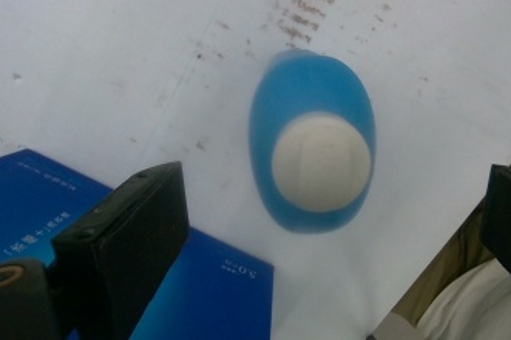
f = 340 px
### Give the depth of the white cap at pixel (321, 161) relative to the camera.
About 10.0 cm.

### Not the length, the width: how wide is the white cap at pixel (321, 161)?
About 3.2 cm.

